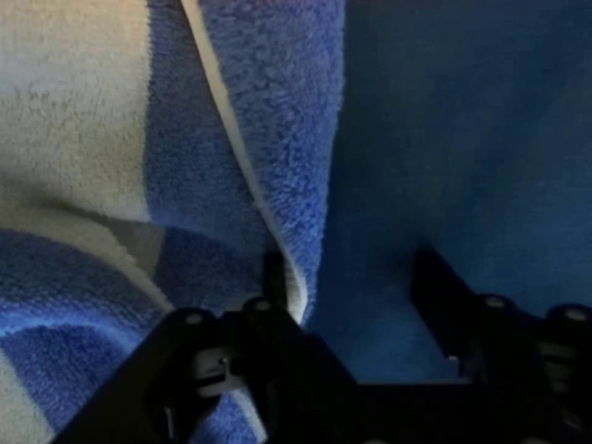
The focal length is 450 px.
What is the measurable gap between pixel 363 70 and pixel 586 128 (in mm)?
76

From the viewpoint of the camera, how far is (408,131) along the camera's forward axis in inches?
6.41

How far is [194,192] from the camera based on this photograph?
143mm

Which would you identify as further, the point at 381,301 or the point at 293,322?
the point at 381,301

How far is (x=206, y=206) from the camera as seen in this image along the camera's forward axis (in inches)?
5.67

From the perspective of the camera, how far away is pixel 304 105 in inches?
5.22

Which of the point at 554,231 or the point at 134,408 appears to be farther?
the point at 554,231

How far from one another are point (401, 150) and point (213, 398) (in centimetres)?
10.4

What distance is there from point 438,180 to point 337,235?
0.041 m

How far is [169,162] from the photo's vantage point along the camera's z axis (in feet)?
0.468

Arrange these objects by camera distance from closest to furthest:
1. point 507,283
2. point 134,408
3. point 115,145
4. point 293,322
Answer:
point 134,408 → point 293,322 → point 115,145 → point 507,283

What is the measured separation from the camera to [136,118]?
141 mm

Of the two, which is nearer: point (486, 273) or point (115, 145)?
point (115, 145)

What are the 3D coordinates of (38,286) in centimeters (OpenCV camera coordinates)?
(-7.7, 1.9, 13.1)

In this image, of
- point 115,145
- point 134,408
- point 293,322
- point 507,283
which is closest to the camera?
point 134,408

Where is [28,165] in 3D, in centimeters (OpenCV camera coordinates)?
(-8.7, -1.8, 14.3)

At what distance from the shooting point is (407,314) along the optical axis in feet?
0.575

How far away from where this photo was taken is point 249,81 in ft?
0.417

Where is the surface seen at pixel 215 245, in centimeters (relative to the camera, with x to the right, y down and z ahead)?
(-2.7, 0.8, 14.7)

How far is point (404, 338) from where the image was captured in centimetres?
17.7

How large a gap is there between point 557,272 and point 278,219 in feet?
0.338

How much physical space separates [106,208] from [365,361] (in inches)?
4.46

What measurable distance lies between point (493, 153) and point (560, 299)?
5.8cm
